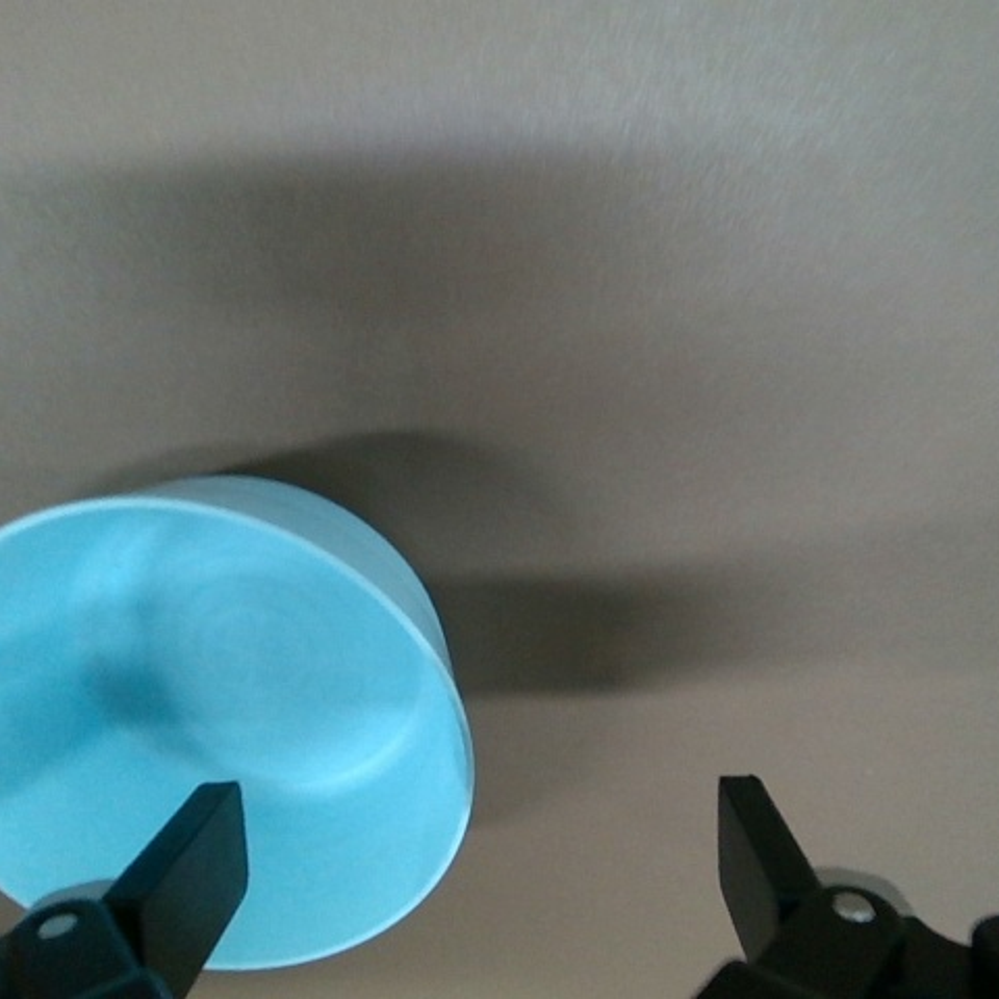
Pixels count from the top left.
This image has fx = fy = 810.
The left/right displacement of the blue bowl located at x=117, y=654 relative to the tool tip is 3.9 in to the left.
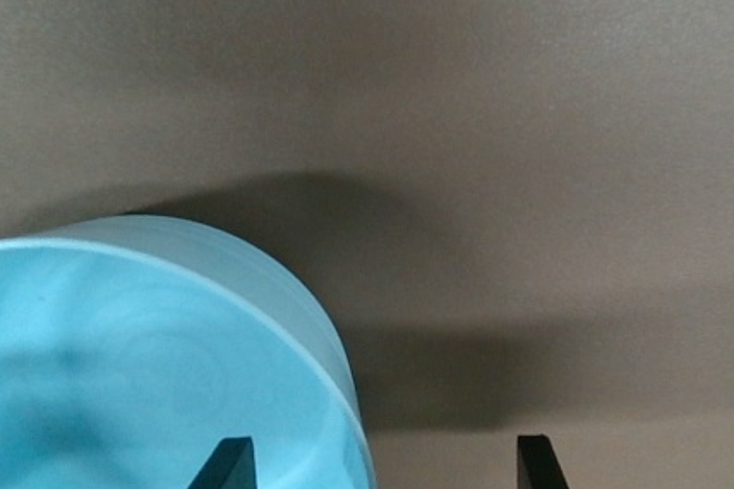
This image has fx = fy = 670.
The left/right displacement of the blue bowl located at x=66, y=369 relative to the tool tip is 3.6 in to the left.
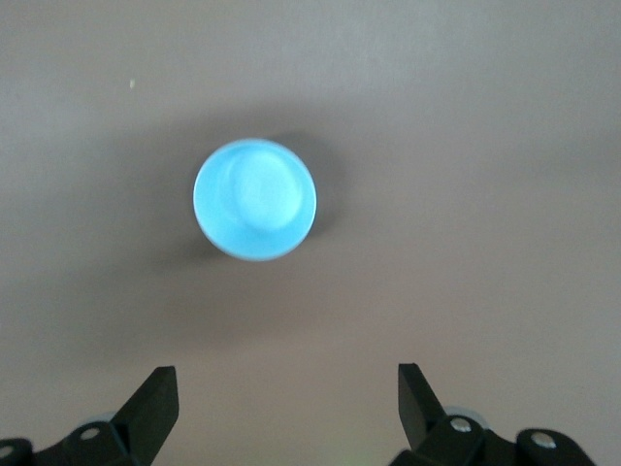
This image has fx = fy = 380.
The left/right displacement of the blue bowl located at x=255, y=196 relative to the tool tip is 1.9 in to the left.
